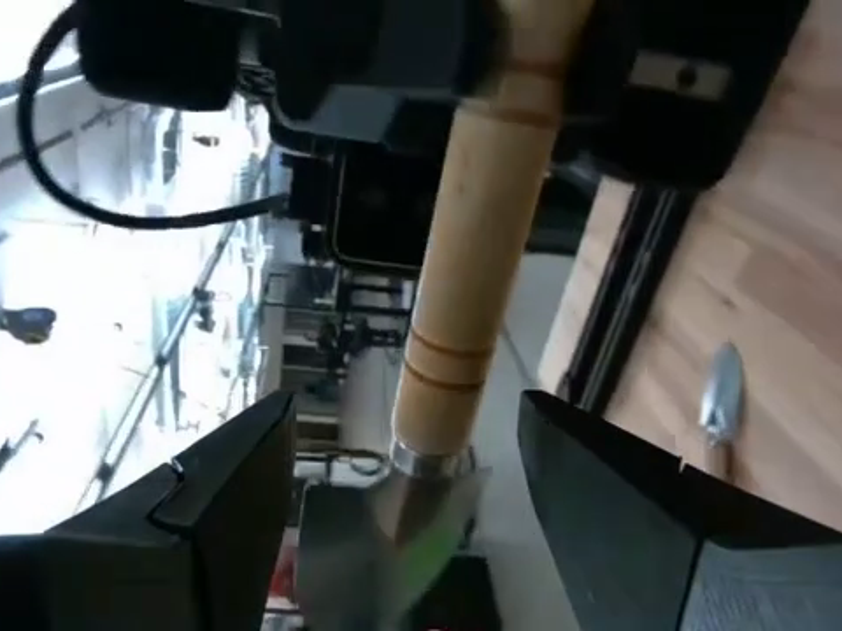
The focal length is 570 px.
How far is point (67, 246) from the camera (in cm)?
354.1
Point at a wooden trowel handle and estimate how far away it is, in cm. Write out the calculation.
Position in the image: (504, 123)
Endpoints: (435, 207), (526, 233)
Apparent span = sqrt((526 - 435)**2 + (233 - 207)**2) = 95 px
Actual span ~ 1.6 cm
Depth = focal length * actual span / apparent span = 570 * 1.6 / 95 = 9.6 cm
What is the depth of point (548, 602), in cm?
276.1
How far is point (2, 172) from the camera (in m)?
3.029
